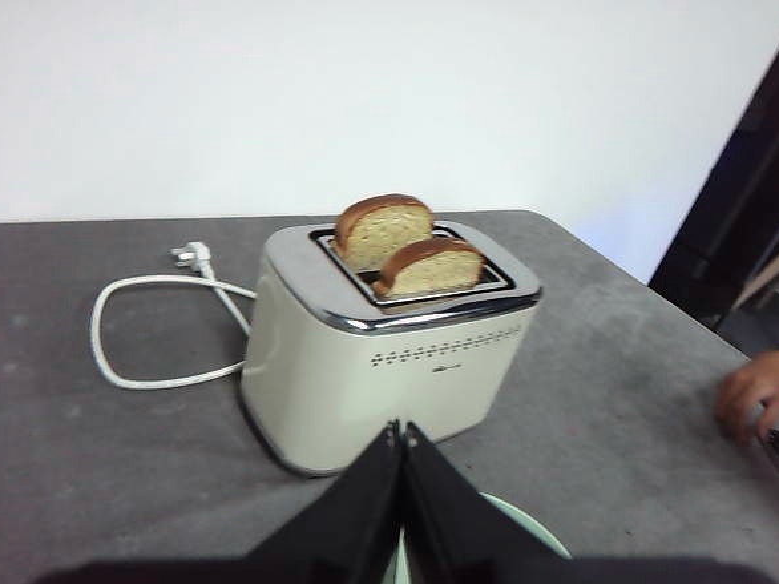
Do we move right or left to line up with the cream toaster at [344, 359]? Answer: Should be left.
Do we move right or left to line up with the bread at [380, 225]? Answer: Should be left.
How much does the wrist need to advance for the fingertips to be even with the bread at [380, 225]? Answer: The bread at [380, 225]: 0.406 m.
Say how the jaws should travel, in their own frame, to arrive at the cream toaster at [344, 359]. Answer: Go 0.042 m to the left, 0.115 m down and 0.299 m forward.
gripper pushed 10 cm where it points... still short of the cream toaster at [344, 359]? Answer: Yes
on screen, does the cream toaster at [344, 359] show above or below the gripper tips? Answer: In the picture, the cream toaster at [344, 359] is above the gripper tips.
